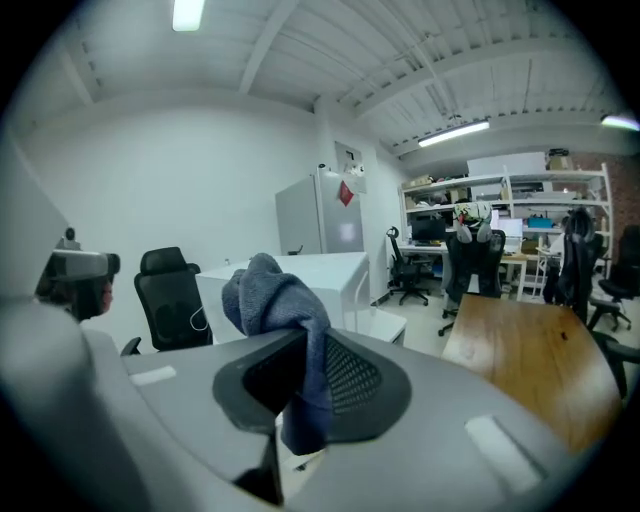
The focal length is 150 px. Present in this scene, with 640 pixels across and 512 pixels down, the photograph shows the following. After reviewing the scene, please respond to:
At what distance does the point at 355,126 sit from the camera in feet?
5.540

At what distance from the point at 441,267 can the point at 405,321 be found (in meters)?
2.699

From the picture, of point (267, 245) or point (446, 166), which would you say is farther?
point (446, 166)

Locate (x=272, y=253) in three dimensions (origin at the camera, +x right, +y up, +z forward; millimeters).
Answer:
(-444, 4, 1382)

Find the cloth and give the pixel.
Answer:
[275,300]

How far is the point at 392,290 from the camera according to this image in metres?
2.308

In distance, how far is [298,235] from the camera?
1122 millimetres

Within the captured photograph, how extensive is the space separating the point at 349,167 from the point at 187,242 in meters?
1.790

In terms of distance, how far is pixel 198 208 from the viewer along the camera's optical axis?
38.86 inches

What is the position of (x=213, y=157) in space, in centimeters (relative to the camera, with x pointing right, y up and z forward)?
(-91.0, 82.7, 100.3)

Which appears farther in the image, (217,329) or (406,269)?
(406,269)

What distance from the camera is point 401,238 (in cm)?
278.4

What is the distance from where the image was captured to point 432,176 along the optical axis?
2995 millimetres

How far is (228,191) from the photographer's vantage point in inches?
43.97

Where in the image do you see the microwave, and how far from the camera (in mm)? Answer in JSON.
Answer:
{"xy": [339, 280], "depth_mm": 230}

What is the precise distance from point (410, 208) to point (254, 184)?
287.3 centimetres

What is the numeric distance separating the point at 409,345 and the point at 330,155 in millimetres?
2138

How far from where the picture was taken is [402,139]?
2418 millimetres
